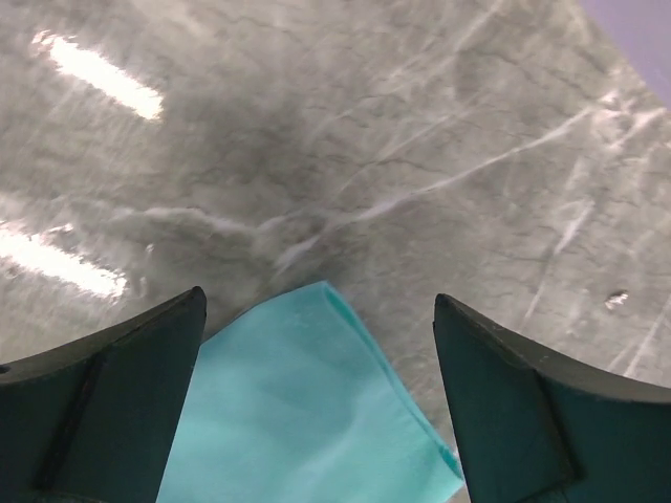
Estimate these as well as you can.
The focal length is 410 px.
[request] Fingertips to the cloth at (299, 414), what's the distance, in centimetres? A rough figure will do.
[reply] ~7 cm
